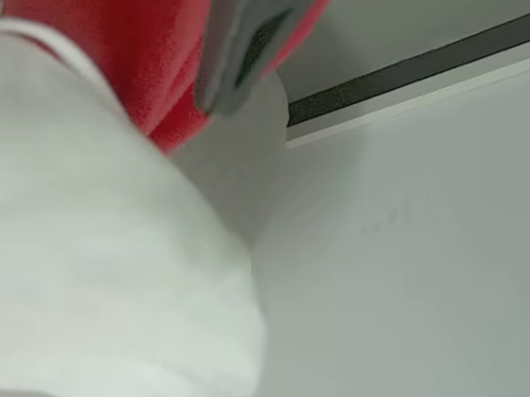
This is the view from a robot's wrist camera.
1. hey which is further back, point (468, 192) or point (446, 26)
point (446, 26)
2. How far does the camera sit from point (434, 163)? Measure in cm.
71
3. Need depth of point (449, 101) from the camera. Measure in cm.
74
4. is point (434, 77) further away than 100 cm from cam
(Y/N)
N.
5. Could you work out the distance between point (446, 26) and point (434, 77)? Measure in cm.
7
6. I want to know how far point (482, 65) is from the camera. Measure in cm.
73
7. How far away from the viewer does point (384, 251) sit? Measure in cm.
68
